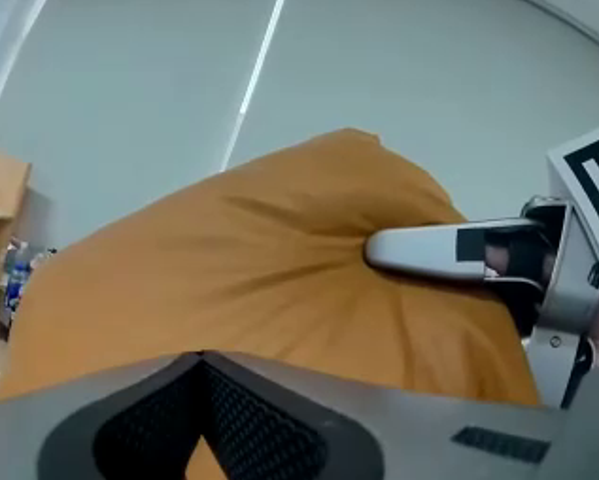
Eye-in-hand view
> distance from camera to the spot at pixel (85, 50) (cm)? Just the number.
107.8
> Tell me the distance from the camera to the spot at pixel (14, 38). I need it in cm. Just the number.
97.2
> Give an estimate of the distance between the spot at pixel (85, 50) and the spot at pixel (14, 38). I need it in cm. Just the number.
71.9
